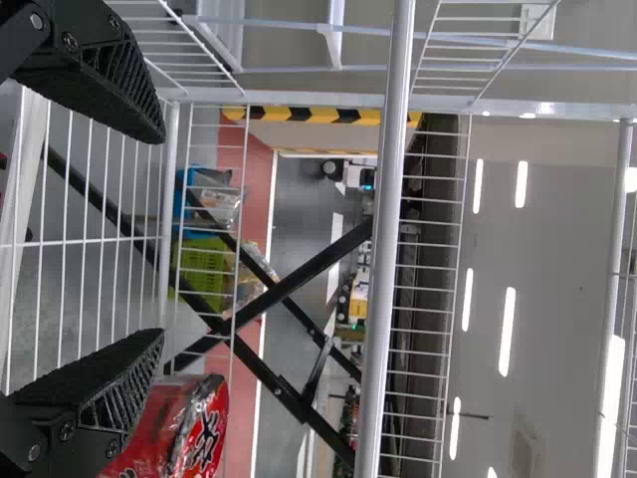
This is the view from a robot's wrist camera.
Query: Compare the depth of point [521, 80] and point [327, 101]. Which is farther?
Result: point [521, 80]
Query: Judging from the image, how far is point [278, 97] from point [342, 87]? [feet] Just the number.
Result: 3.6
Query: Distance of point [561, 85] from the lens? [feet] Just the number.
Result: 4.5
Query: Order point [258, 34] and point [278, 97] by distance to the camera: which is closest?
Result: point [278, 97]
